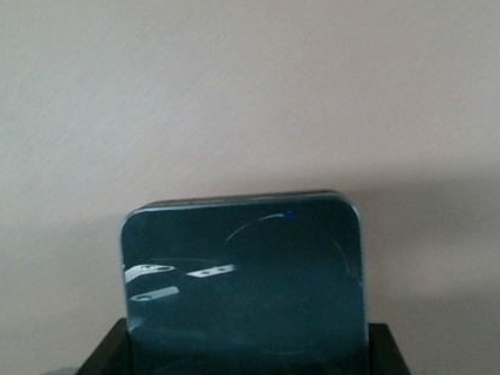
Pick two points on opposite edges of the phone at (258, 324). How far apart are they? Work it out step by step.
Physical size: about 7.3 cm
Endpoints: (129, 332), (365, 319)
Size in pixels = sqrt((365 - 129)^2 + (332 - 319)^2) = 236 px
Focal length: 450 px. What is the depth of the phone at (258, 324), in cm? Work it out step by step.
Depth = focal length * physical size / size in pixels = 450 * 7.3 / 236 = 13.9 cm
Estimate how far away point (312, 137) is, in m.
0.191
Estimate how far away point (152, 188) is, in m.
0.193
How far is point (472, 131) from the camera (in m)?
0.190
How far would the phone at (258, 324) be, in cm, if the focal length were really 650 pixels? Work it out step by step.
Depth = focal length * physical size / size in pixels = 650 * 7.3 / 236 = 20.1 cm
